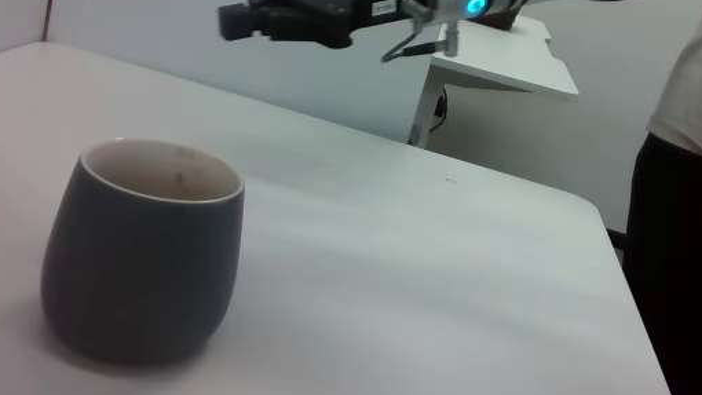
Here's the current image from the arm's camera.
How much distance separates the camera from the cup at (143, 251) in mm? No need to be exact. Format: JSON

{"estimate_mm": 380}

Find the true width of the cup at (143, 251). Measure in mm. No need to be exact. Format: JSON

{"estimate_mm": 89}

